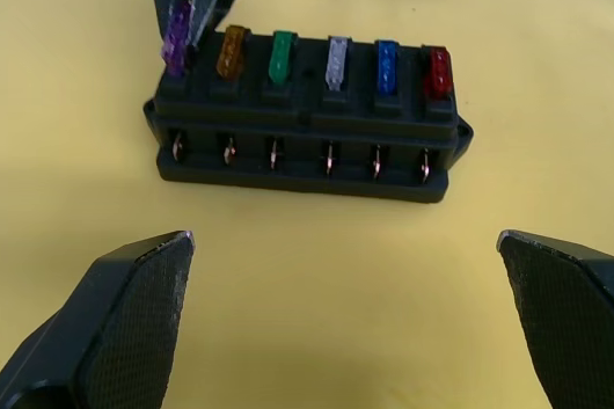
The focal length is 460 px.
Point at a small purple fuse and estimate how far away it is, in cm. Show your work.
Pixel: (177, 33)
Edges: (172, 74), (177, 11)
Span in the image = sqrt((177 - 172)^2 + (74 - 11)^2) = 63 px
Real span: about 1.8 cm
Distance from the camera = focal length * real span / span in the image = 460 * 1.8 / 63 = 13.1 cm
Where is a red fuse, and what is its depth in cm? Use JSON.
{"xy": [437, 81], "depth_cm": 13.9}
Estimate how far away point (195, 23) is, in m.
0.13
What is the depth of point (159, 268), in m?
0.08
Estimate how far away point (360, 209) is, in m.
0.16
